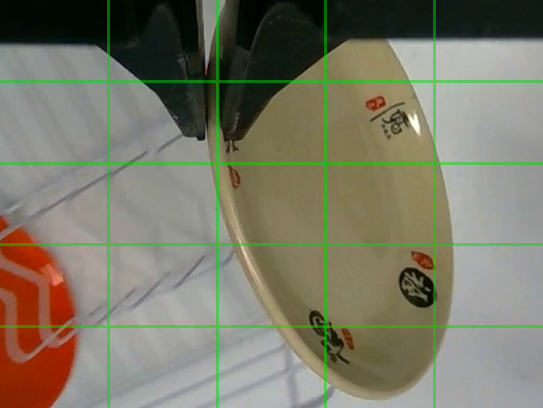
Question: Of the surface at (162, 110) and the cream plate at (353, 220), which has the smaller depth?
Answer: Weighing the surface at (162, 110) against the cream plate at (353, 220) for camera distance, the nearer is the cream plate at (353, 220).

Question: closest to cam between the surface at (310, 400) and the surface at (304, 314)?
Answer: Of the surface at (310, 400) and the surface at (304, 314), the shallower in depth is the surface at (304, 314).

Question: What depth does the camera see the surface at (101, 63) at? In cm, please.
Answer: In camera coordinates, the surface at (101, 63) has a depth of 37.5 cm.

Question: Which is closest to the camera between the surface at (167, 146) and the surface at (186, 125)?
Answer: In this photo, of the surface at (167, 146) and the surface at (186, 125), the one closer to the camera is the surface at (186, 125).

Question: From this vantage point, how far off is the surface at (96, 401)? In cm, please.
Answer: From the look of it, the surface at (96, 401) is 42.8 cm from the camera.

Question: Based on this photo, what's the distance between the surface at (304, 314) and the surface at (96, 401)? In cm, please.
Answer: Straight-line distance, the surface at (304, 314) to the surface at (96, 401): 33.1 cm.

